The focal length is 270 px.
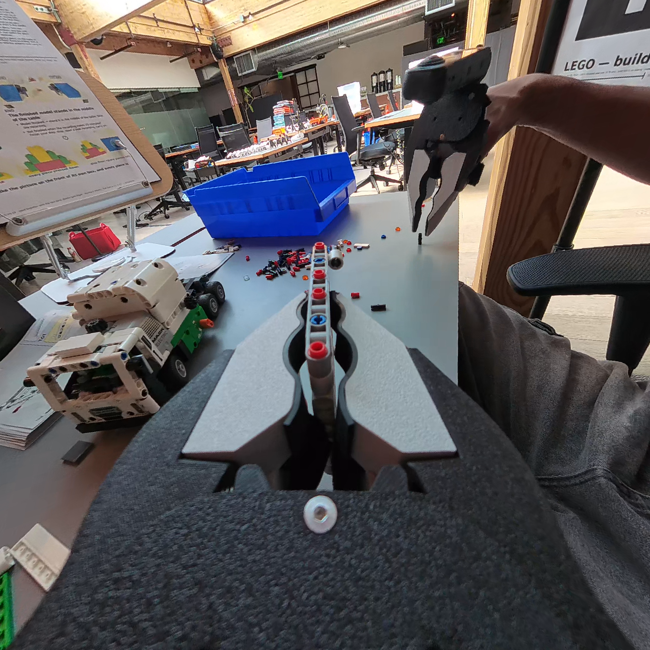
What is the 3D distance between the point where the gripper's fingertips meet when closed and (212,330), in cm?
21.8

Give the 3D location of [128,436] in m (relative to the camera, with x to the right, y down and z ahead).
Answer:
(-0.160, 0.091, 0.223)

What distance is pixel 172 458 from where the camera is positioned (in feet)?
0.205

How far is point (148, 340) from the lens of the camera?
0.708ft

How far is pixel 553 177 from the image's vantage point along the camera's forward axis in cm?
63.1

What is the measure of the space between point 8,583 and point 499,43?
7.020 metres

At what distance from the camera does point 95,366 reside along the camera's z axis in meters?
0.190

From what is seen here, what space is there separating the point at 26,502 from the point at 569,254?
622 mm

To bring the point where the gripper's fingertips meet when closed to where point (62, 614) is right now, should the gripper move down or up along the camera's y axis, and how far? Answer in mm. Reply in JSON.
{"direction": "down", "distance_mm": 59}

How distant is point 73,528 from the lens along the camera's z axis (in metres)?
0.174

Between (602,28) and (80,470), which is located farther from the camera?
(602,28)

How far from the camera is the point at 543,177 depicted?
2.085 ft

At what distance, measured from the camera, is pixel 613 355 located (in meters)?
0.400

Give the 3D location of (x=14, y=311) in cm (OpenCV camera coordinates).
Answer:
(-41.1, -1.7, 36.2)

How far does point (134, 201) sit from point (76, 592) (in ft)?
1.988

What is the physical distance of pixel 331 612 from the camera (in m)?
0.039

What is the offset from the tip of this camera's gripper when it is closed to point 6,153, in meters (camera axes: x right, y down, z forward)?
(-0.464, -0.235, 0.245)

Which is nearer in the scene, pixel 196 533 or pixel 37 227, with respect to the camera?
pixel 196 533

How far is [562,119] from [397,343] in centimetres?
40.5

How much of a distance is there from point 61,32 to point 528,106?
8222mm

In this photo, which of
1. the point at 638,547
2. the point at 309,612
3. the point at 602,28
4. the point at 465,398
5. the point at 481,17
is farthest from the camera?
the point at 481,17

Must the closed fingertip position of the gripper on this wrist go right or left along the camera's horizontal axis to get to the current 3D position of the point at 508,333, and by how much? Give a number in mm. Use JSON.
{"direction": "right", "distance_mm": 252}

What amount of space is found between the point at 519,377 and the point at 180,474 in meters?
0.390

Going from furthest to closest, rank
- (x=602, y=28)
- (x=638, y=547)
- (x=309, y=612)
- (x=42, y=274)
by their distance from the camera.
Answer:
(x=42, y=274) > (x=602, y=28) > (x=638, y=547) > (x=309, y=612)

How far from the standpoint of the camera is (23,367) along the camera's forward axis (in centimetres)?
32.3

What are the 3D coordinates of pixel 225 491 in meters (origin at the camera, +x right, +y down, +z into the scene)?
(-0.021, 0.036, 0.058)
